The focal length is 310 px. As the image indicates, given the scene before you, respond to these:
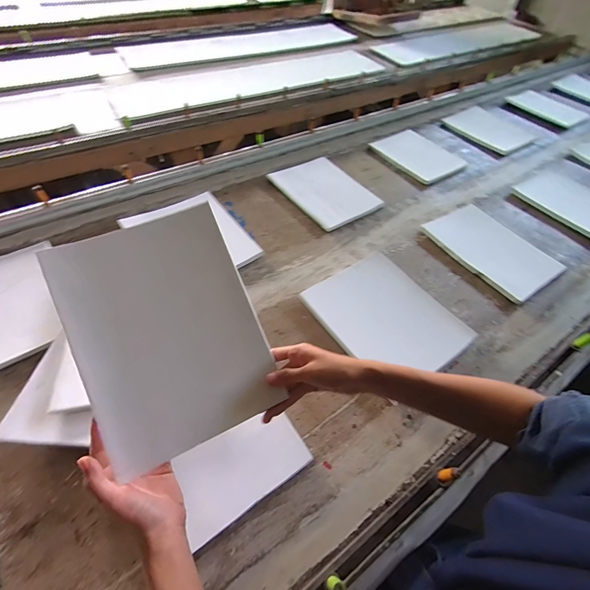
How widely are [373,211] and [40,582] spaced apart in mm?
875

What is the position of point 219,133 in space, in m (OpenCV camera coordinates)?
(-0.293, -0.631, 1.222)

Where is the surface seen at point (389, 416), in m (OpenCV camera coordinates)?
(0.152, 0.197, 0.507)

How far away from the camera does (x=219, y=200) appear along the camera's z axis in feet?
2.662

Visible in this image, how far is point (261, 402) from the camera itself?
1.261 feet

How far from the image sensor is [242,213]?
792 millimetres

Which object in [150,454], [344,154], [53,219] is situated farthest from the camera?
[344,154]

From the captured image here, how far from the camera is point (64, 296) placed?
0.349 metres

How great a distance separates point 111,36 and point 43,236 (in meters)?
1.578

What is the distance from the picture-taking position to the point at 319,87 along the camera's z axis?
1390 mm

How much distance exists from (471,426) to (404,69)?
70.18 inches

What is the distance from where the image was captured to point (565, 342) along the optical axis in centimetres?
60.2

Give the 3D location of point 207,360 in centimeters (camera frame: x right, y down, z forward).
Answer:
(-11.3, 8.5, 40.5)

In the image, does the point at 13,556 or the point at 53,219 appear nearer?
the point at 13,556

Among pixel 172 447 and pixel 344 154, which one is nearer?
pixel 172 447

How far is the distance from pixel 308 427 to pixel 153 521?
25.1cm

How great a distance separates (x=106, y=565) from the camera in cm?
38.3

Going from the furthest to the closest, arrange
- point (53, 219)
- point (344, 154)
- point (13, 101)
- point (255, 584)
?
point (13, 101), point (344, 154), point (53, 219), point (255, 584)

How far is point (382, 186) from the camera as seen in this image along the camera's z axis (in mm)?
905

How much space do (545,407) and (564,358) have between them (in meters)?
0.333

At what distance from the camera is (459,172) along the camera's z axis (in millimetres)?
985

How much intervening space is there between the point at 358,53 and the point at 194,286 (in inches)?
76.63

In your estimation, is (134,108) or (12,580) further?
(134,108)
